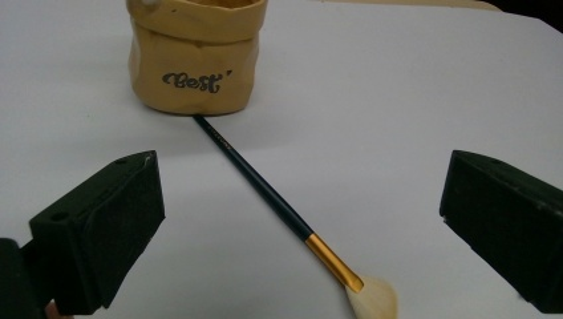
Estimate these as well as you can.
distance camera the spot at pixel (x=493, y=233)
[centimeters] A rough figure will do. About 7cm from the camera.
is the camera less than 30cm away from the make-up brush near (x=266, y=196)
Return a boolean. True
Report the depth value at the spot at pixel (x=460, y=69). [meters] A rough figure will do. Close to 0.31m.
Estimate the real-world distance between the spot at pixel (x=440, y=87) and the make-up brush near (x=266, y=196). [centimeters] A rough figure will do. About 22cm apart.
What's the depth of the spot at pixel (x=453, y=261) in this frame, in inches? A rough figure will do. That's 7in.
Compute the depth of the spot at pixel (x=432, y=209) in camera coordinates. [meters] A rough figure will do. About 0.19m from the camera.
